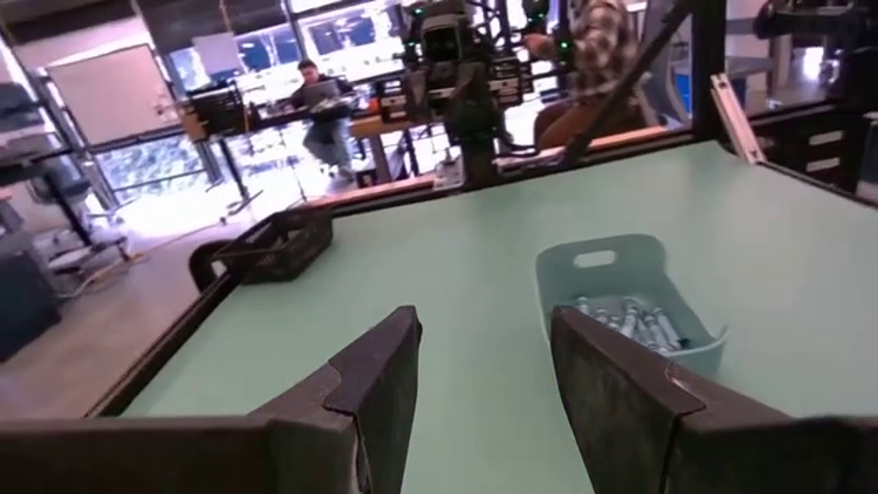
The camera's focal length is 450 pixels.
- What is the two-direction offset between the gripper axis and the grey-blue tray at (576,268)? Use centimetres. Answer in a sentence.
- Go 10.9 cm to the right and 9.5 cm down.
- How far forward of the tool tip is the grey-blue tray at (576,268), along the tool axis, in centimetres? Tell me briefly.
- Around 27.3 cm to go.
